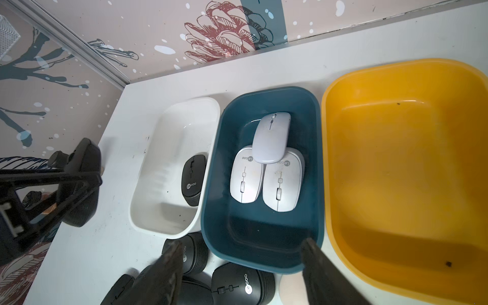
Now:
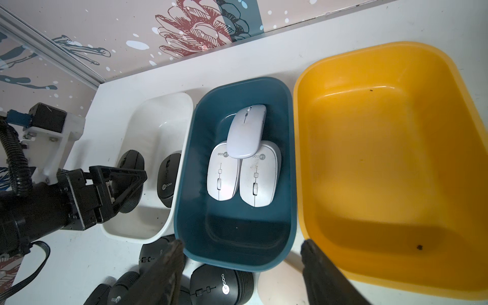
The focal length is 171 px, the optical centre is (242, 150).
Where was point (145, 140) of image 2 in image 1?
[170, 140]
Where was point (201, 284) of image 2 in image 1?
[224, 282]
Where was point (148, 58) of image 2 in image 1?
[173, 62]
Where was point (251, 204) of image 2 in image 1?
[274, 208]
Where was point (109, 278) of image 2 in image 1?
[132, 270]
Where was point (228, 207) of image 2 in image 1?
[250, 209]
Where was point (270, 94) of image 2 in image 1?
[294, 103]
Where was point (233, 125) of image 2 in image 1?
[259, 131]
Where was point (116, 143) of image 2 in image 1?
[140, 142]
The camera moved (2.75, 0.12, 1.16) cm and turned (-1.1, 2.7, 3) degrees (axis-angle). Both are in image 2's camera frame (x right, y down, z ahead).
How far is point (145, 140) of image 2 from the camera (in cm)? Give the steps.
Same point in image 1: (170, 140)
Lens distortion: small
Corrected for the turn = (170, 140) rotated by (1.1, -2.7, -3) degrees = (160, 141)
Parallax in x = 160 - 145 = 15 px
Pixels from centre = 160 - 242 = -82 px
Depth = (focal length * move right - pixels from centre * move ahead) / parallax = (171 * 2.75 - (-82) * 1.16) / 15 = (470.25 - (-95.12)) / 15 = 565.37 / 15 = 37.7 cm
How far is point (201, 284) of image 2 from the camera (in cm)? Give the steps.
Same point in image 1: (224, 282)
Lens distortion: small, but non-square pixels can throw off triangulation
Depth ~ 23.7 cm
